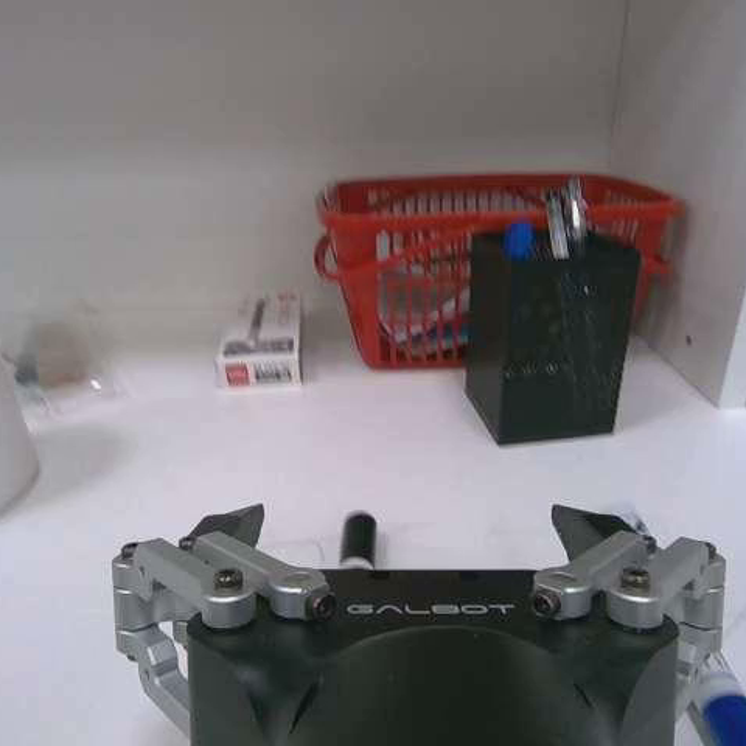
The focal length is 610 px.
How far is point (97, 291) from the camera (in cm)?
58.4
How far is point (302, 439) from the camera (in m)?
0.37
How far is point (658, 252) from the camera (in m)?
0.42
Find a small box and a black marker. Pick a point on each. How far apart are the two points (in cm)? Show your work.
Small box: pixel (264, 336), depth ≈ 45.5 cm
Black marker: pixel (358, 538), depth ≈ 26.1 cm
Difference across the image ≈ 12.6 cm
Depth difference = 45.5 - 26.1 = 19.4 cm
Distance = sqrt(difference across the image^2 + depth difference^2) = sqrt(12.6^2 + 19.4^2) = 23.1 cm
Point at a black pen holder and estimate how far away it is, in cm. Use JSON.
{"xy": [554, 333], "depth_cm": 32.5}
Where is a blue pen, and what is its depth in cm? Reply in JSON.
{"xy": [729, 720], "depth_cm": 18.4}
